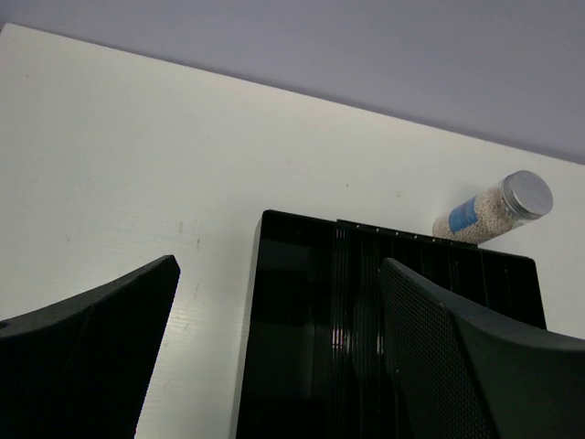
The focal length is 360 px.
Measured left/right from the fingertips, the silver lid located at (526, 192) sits 267 mm right.
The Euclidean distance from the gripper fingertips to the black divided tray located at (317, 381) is 304 mm.
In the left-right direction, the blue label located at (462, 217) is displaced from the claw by 228 mm right.
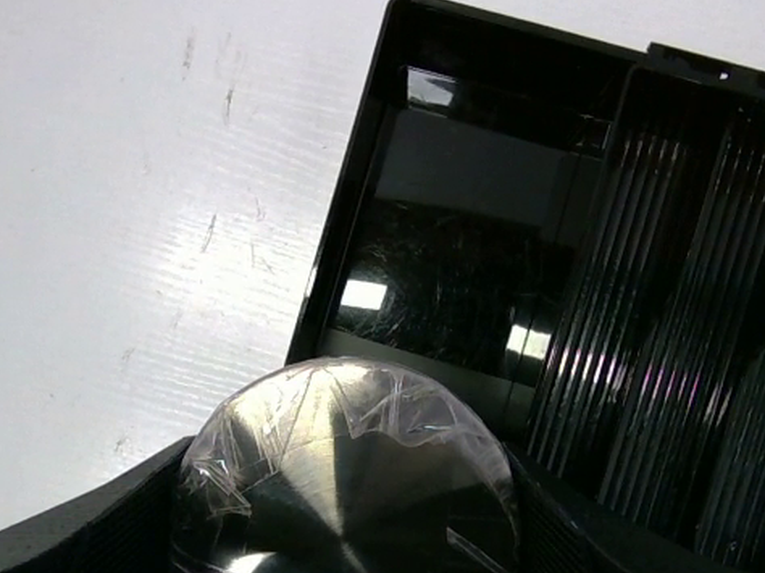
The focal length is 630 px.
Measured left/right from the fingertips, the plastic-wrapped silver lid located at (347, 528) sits 2 mm right.
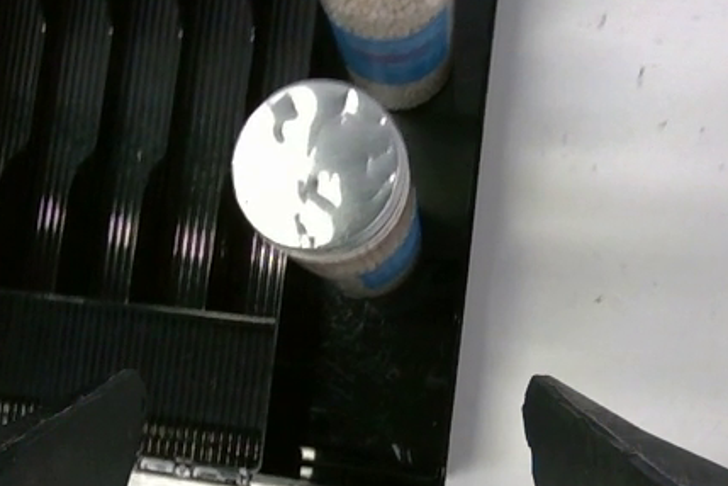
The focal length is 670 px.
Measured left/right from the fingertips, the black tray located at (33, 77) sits 184 mm left.
